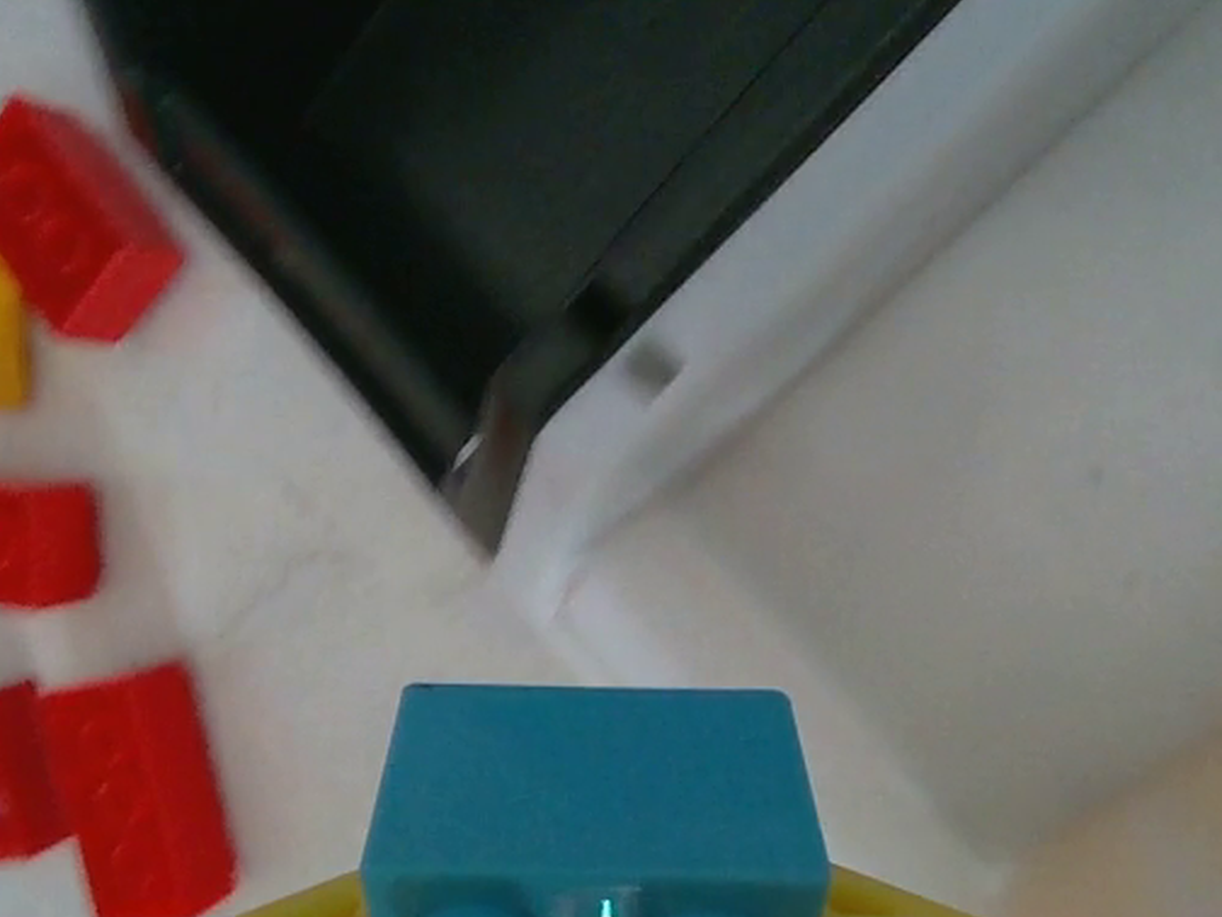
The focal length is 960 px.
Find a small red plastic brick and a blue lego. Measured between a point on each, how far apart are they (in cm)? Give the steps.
Small red plastic brick: pixel (90, 253), depth ≈ 21.9 cm
Blue lego: pixel (597, 872), depth ≈ 6.5 cm
Difference in the image plane ≈ 14.5 cm
Depth difference = 21.9 − 6.5 = 15.4 cm
Distance = √(difference in the image plane² + depth difference²) = √(14.5² + 15.4²) = 21.2 cm
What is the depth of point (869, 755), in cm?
19.3
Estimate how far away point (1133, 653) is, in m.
0.174
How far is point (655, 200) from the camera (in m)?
0.115
